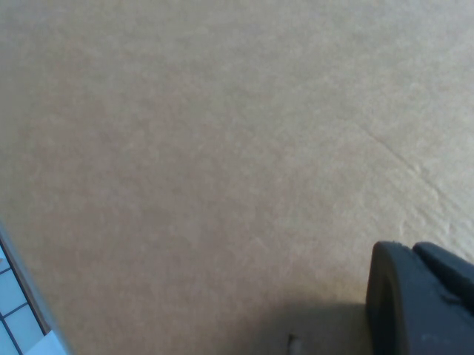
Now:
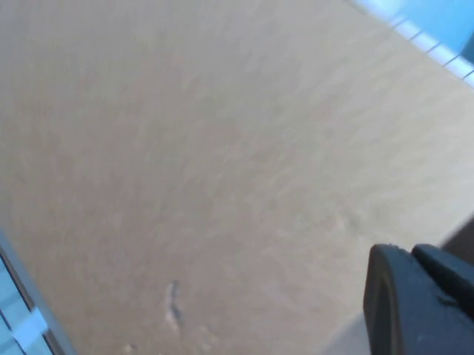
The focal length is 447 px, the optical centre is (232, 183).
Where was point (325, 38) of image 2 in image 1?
out of view
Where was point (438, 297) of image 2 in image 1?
on the gripper
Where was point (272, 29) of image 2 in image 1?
out of view
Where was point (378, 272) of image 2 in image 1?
on the gripper
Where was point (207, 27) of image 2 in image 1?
out of view
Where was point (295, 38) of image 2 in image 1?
out of view
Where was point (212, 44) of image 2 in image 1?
out of view
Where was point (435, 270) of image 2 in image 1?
on the gripper
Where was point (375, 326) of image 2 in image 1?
on the gripper
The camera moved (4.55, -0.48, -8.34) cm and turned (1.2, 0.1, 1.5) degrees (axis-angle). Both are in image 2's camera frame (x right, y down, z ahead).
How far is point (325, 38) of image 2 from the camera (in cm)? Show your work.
In image 1: out of view, so can't triangulate
Estimated depth: about 29.7 cm
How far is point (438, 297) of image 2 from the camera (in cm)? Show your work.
In image 1: it moves with the camera, so can't triangulate
Estimated depth: about 8.7 cm
